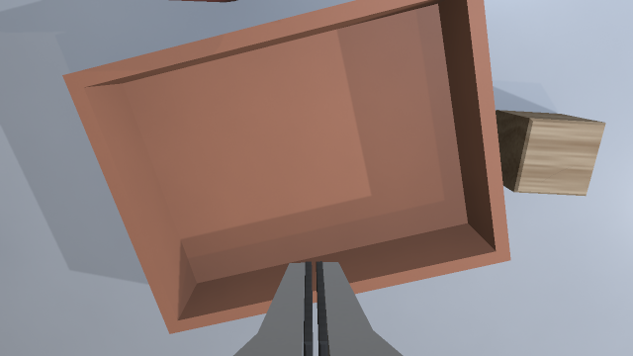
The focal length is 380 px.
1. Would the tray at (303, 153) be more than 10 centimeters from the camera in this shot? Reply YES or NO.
YES.
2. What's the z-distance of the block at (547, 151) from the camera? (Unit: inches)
7 inches.
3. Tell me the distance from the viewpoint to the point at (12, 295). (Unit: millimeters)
230 millimeters.
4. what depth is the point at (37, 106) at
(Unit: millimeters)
199 millimeters.
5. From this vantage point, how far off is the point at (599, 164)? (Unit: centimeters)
21 centimeters.
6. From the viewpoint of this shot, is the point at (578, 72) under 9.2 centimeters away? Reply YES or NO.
NO.
